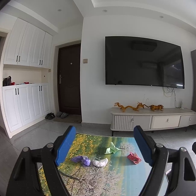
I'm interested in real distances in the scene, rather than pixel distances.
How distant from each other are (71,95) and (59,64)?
1.02m

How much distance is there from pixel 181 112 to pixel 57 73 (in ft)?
10.29

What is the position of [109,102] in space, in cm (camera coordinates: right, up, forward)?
(20.5, -8.8, 161.8)

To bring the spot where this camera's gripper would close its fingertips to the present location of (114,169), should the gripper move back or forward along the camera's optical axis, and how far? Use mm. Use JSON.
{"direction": "forward", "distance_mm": 197}

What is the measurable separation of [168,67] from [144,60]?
1.601 ft

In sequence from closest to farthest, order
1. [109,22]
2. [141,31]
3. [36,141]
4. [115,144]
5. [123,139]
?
1. [115,144]
2. [123,139]
3. [36,141]
4. [141,31]
5. [109,22]

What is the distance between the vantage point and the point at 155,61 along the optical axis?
1.29 m

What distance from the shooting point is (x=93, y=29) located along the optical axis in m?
1.52

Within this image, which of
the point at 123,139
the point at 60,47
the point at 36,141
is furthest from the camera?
the point at 60,47

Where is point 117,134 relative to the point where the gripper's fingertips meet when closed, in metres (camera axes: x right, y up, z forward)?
(0.306, -0.563, 1.311)

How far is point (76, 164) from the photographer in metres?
0.36

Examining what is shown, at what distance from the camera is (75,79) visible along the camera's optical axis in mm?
2380

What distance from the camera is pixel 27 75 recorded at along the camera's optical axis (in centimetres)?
180.2

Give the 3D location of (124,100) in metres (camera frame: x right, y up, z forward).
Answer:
(0.445, -0.034, 1.546)

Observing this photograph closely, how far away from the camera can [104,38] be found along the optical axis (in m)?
1.50

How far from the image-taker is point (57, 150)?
2.61 inches

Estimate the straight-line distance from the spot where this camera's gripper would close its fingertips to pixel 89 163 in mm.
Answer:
347

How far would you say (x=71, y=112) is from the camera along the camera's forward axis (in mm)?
2528

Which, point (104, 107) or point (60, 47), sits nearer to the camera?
point (104, 107)

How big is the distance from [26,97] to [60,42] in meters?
1.70

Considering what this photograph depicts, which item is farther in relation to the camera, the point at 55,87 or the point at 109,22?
the point at 55,87

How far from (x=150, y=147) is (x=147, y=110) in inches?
60.30

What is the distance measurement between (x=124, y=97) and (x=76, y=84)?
1371mm

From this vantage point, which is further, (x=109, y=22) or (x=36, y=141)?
(x=109, y=22)

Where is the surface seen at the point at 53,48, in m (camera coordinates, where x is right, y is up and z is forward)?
(-1.313, 1.429, 2.191)

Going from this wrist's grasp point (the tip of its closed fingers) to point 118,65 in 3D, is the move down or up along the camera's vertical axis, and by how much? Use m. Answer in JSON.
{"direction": "up", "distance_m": 0.586}

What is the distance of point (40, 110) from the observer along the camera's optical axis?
6.669 feet
